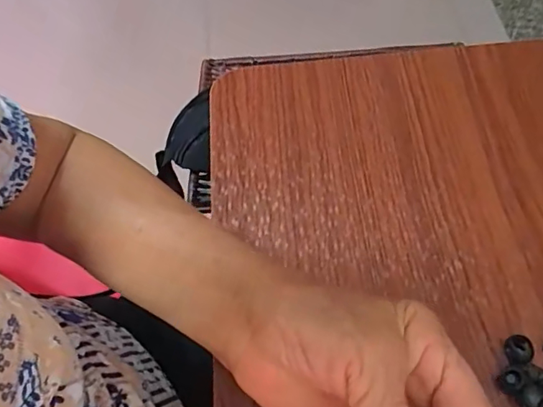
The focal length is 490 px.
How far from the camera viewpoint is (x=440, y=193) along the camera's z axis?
32.4 cm

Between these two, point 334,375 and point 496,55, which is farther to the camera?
point 496,55

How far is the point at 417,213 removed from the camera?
0.316 m

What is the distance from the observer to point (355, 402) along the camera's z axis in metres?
0.179

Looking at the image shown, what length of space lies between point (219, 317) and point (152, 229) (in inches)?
2.68

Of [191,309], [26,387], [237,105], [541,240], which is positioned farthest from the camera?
[237,105]

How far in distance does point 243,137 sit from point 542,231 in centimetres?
21.9

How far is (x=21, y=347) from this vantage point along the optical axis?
0.214 meters

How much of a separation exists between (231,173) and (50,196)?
0.373 ft

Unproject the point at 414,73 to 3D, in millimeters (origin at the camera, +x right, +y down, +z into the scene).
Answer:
(115, -104, 380)

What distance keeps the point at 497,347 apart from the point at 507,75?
0.222 meters

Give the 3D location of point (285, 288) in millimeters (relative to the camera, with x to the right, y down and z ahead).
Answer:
(6, 35, 203)

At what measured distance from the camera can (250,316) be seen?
0.206 metres

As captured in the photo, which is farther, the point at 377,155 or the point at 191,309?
the point at 377,155

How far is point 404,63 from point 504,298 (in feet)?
0.670

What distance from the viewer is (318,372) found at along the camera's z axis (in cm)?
18.6

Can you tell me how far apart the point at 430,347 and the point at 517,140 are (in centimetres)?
21.7

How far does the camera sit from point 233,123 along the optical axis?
1.232 ft

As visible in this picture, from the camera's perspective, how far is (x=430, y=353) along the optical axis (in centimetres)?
18.8

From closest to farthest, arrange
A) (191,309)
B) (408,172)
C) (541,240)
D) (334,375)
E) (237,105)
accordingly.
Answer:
(334,375), (191,309), (541,240), (408,172), (237,105)

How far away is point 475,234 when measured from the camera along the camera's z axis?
305 millimetres

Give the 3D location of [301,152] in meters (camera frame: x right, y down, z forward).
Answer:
(0.023, -0.037, 0.354)

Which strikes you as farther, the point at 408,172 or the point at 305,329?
the point at 408,172
